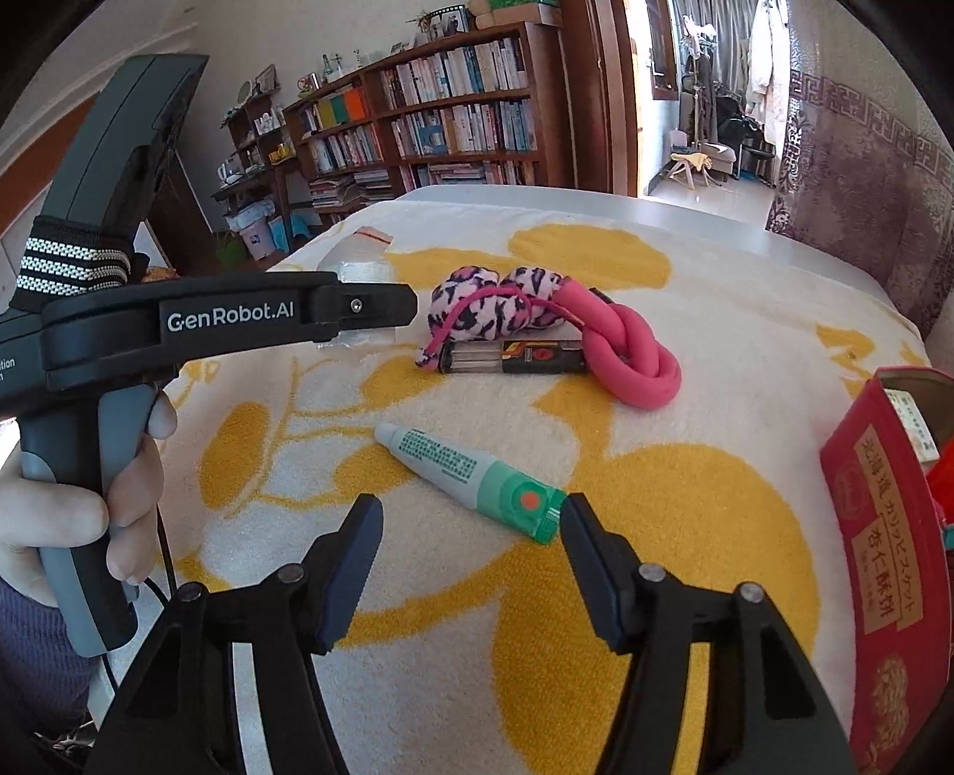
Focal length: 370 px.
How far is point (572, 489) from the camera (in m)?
0.149
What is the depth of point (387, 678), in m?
0.105
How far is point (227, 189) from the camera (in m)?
2.001
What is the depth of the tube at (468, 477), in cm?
15.2
